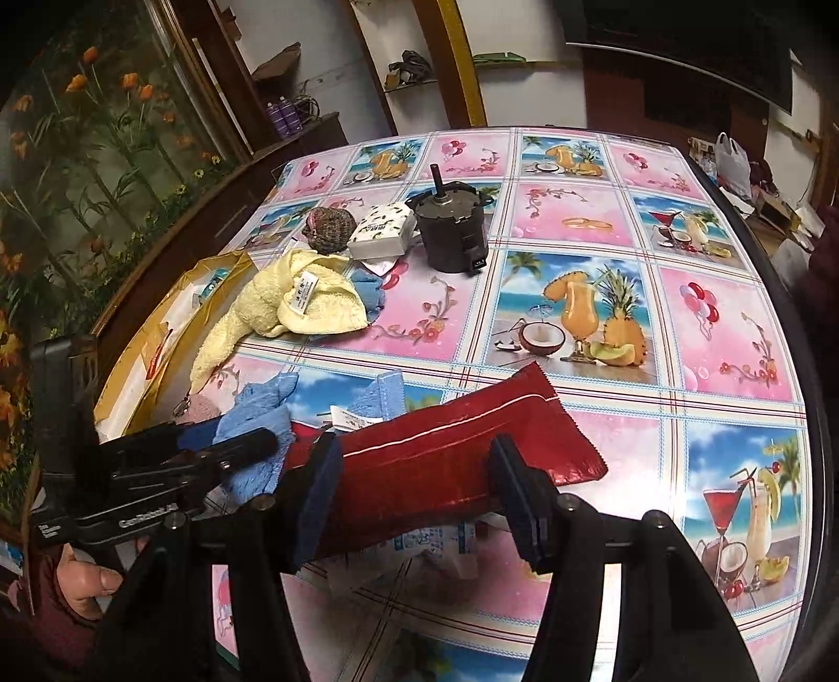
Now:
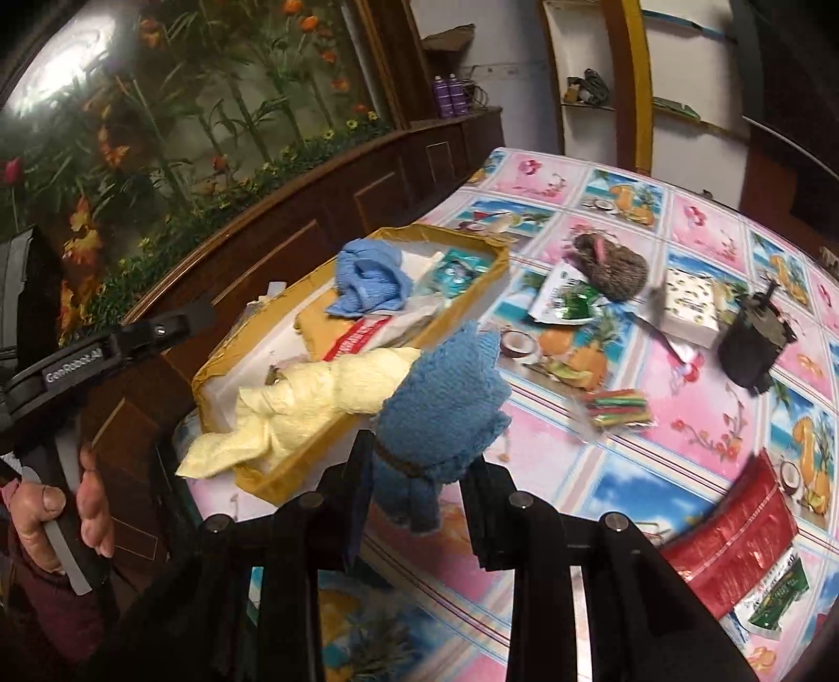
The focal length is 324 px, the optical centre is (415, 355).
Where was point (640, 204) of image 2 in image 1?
[397, 161]
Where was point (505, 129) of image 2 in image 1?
[345, 130]
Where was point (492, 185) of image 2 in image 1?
[279, 197]
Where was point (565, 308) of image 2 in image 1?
hidden
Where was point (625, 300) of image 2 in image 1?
[341, 249]
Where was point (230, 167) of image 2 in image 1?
[105, 246]
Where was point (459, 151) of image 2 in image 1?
hidden
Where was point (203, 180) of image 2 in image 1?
[87, 264]
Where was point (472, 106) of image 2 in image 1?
[307, 121]
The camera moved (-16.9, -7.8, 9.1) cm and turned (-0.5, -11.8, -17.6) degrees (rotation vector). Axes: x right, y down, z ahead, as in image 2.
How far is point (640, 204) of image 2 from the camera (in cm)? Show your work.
Match in image 1: (397, 161)
Lens distortion: too large to triangulate
Estimated depth ≈ 34.7 cm
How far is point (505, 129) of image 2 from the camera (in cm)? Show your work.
Match in image 1: (345, 130)
Lens distortion: too large to triangulate
Estimated depth ≈ 136.0 cm
